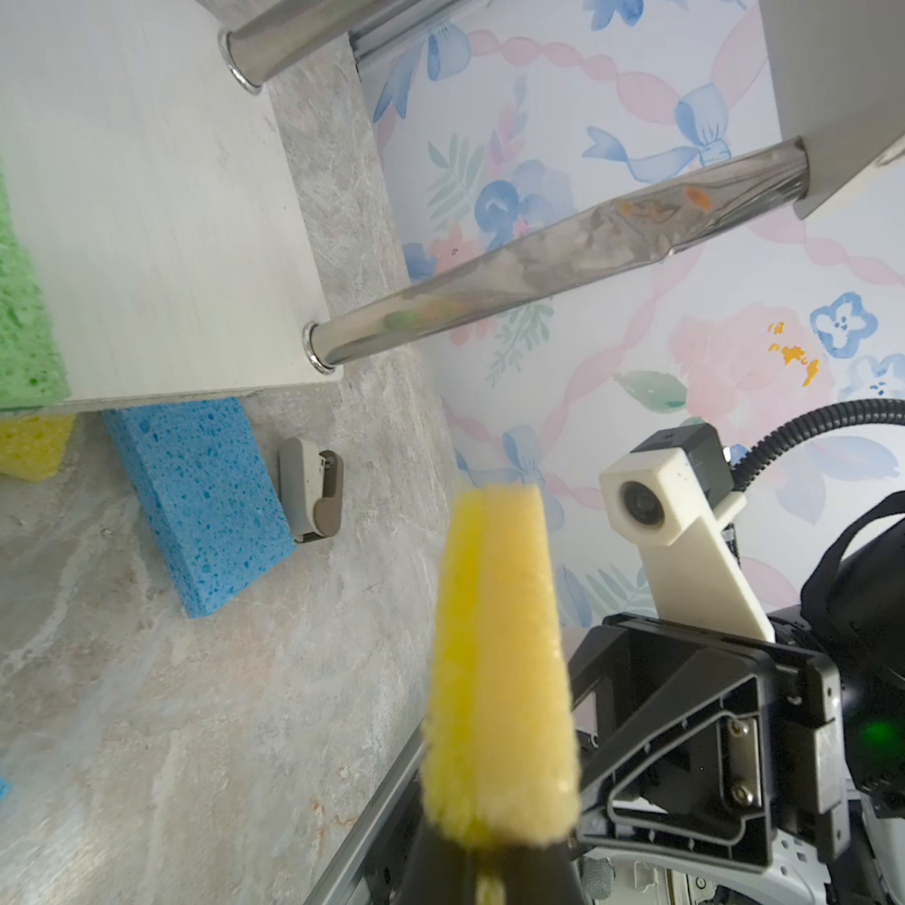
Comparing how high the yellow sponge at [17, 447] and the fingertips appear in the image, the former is higher.
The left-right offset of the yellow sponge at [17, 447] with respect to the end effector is 18.5 centimetres left.
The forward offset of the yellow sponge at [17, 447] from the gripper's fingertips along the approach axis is 11.8 centimetres.
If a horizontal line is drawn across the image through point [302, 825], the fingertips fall above it.
